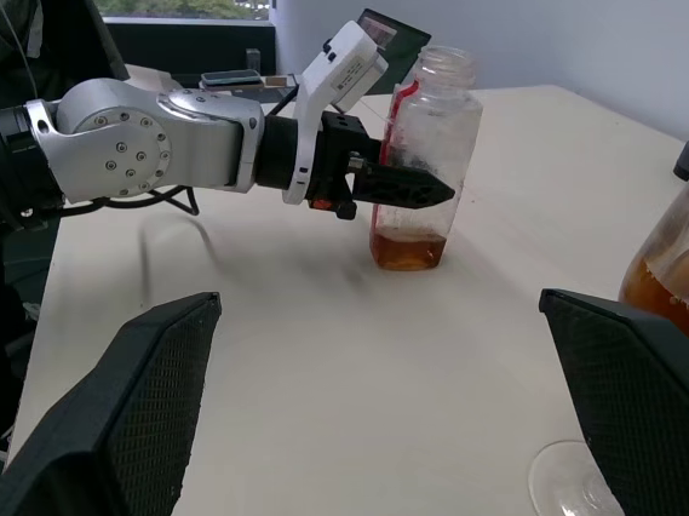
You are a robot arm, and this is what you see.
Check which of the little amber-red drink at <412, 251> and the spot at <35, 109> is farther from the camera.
The little amber-red drink at <412, 251>.

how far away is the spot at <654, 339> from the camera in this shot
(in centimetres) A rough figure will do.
About 7cm.

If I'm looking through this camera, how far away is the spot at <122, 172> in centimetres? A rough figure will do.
About 28cm.

